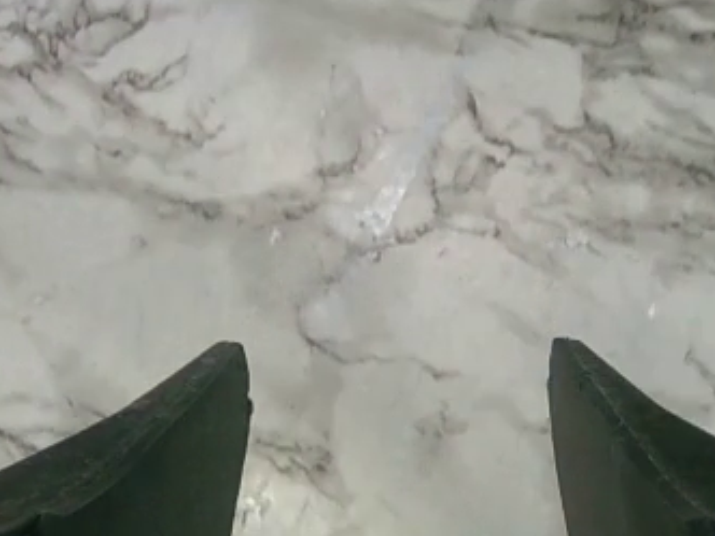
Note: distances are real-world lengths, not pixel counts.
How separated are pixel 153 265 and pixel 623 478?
241mm

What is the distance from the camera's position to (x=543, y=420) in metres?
0.262

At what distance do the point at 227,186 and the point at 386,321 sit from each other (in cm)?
7.6

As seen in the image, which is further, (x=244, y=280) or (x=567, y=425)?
(x=244, y=280)

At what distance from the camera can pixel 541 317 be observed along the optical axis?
0.875 ft

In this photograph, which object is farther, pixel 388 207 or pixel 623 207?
pixel 388 207

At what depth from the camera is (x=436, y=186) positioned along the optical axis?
0.928 ft

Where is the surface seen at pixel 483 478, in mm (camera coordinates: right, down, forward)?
(40, 66, 264)

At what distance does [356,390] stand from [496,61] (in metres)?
0.120

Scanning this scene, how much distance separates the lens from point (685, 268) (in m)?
0.256

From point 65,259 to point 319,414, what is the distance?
0.370 feet

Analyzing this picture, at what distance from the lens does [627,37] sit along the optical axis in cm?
27.2

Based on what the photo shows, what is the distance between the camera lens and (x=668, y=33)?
269 mm

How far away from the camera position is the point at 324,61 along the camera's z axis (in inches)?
11.87

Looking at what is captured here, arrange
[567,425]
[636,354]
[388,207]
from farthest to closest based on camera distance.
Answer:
[388,207] → [636,354] → [567,425]

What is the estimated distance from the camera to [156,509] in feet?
0.329

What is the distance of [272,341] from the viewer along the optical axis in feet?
0.953

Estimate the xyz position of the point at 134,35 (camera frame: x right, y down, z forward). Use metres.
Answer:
(-0.083, -0.088, 0.325)

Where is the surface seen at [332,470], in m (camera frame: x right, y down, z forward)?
(-0.008, 0.066, 0.278)

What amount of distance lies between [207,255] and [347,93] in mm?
75

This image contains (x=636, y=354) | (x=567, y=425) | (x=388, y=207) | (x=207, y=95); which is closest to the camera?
(x=567, y=425)

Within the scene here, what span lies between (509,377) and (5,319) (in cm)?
18.5

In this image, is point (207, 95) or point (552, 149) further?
point (207, 95)
